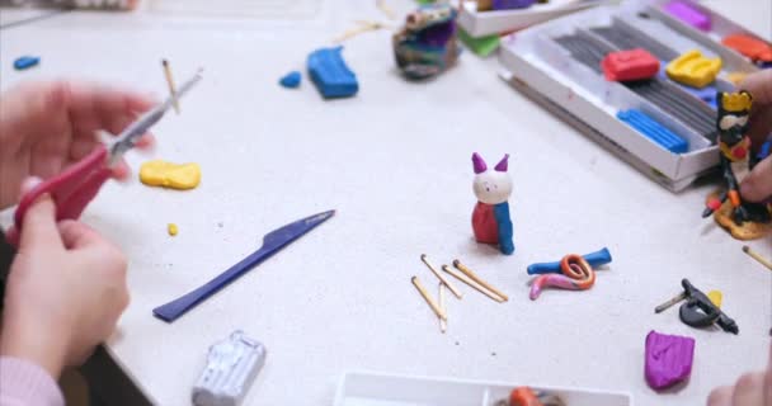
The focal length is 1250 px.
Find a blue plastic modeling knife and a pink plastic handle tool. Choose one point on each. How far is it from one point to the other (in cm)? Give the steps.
Blue plastic modeling knife: at (243, 265), depth ≈ 66.5 cm
Pink plastic handle tool: at (90, 170), depth ≈ 62.7 cm
Gap in the image plane ≈ 8.8 cm
Depth gap = 66.5 - 62.7 = 3.8 cm
Straight-line distance = √(gap in the image plane² + depth gap²) = √(8.8² + 3.8²) = 9.6 cm
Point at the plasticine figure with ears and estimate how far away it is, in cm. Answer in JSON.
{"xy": [493, 204], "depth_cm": 66.9}
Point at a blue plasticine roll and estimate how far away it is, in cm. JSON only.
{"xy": [555, 267], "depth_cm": 66.8}
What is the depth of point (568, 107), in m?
0.788
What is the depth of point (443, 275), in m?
0.667
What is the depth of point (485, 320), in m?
0.642
